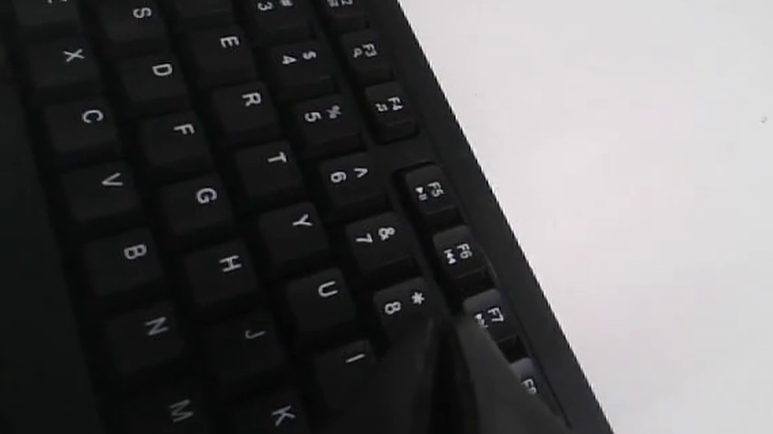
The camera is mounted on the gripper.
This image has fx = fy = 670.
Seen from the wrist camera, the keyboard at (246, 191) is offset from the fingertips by 4.7 cm left.
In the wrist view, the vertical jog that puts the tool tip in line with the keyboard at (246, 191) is 2.1 cm up.
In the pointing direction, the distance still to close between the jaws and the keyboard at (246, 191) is 5.7 cm.
